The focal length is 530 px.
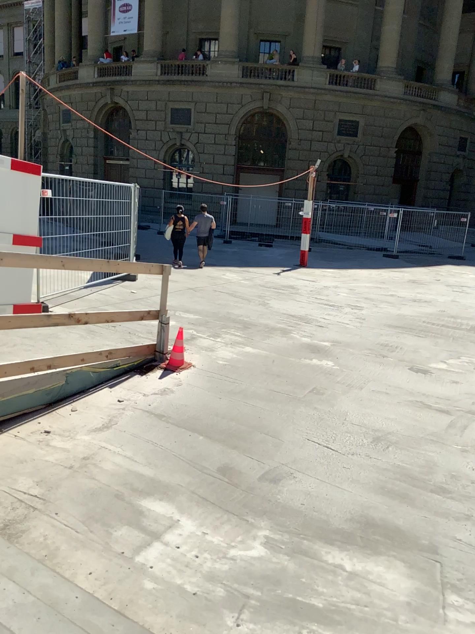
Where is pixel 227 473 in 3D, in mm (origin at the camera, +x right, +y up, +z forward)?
(-83, -1197, 3996)

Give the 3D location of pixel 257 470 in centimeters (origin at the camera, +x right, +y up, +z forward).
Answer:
(14, -120, 406)

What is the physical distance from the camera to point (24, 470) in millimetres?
3887

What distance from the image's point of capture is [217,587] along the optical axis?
2.87m

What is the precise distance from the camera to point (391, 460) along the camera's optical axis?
4.32m

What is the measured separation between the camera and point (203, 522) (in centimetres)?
343

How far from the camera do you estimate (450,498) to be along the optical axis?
3834 millimetres

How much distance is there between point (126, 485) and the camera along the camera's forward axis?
149 inches

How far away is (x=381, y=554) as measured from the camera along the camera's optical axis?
322cm

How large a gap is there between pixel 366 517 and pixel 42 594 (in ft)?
6.85

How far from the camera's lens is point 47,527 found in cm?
327

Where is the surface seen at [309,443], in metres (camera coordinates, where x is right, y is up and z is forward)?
(0.61, -1.10, 4.54)

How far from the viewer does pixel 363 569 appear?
309 centimetres

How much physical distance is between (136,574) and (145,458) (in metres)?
1.25

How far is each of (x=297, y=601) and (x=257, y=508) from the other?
85cm
